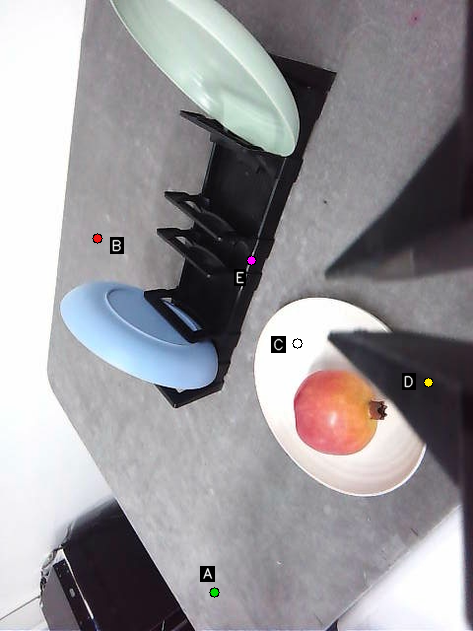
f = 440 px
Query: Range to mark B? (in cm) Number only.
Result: 78.3
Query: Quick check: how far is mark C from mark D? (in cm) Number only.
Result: 41.0
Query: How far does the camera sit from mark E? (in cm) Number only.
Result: 49.2
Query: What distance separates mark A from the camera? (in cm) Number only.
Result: 71.5
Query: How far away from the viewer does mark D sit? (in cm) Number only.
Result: 7.5
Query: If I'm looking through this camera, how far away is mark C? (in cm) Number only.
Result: 48.3
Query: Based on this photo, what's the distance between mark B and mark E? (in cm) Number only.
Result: 39.7
